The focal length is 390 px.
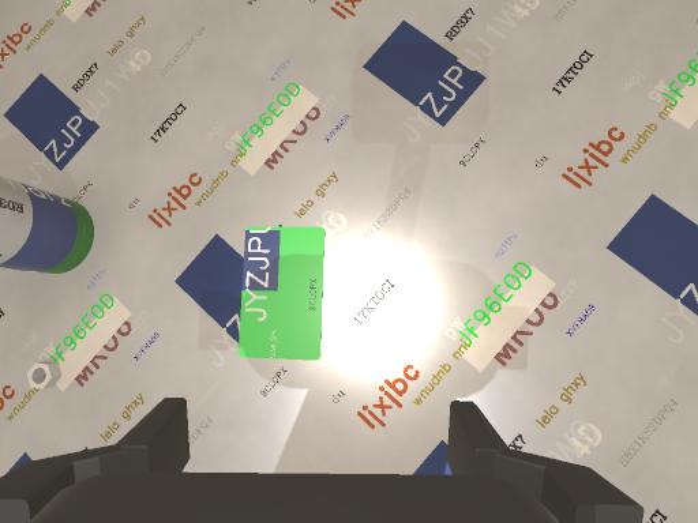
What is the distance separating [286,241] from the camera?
0.850 ft

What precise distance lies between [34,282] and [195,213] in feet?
0.417

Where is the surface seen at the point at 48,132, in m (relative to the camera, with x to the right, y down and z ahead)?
(-0.224, -0.096, 0.292)

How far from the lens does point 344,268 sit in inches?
9.96

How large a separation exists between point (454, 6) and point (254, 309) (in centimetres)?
24.5

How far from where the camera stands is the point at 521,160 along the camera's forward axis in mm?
248

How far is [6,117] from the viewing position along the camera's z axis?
298 millimetres

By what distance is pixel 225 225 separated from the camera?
0.874 feet

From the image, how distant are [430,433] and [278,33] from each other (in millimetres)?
287

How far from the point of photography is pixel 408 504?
7.6 centimetres

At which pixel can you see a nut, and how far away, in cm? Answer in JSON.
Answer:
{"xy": [38, 375], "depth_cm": 26.5}

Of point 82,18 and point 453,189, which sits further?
point 82,18

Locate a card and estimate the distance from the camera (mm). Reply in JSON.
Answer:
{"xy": [282, 293], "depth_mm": 255}

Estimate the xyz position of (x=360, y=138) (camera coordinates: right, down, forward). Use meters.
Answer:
(0.008, -0.083, 0.263)

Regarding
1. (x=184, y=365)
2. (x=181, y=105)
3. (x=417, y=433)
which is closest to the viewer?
(x=417, y=433)

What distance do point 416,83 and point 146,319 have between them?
0.791 ft

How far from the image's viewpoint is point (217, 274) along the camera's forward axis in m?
0.263

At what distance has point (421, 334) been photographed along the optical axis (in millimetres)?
242
